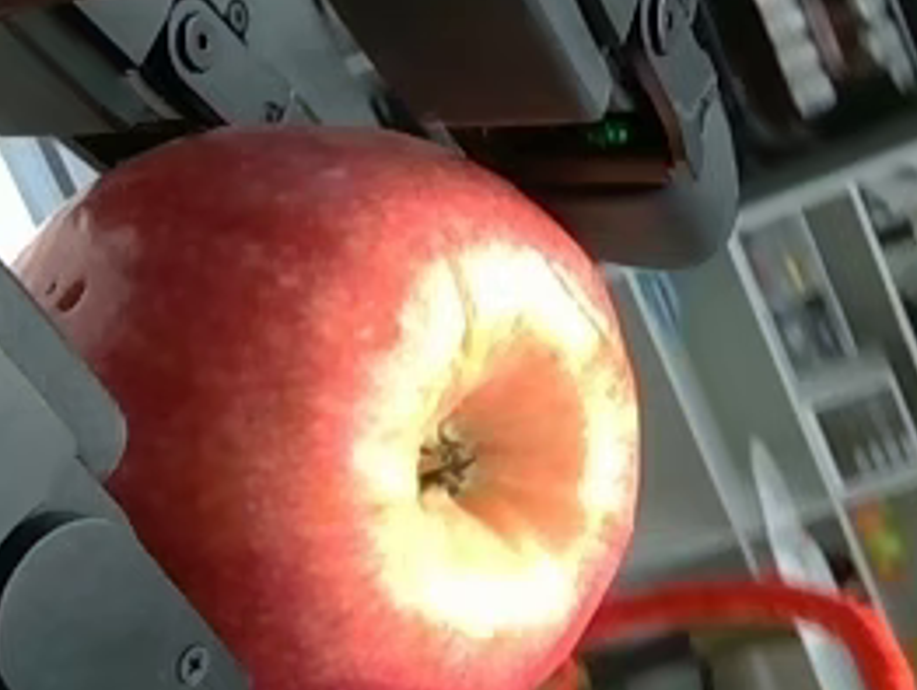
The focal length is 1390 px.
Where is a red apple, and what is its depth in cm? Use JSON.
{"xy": [362, 359], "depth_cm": 12.7}
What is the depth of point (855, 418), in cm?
385.2
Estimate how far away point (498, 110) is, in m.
0.15
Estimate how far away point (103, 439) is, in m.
0.11
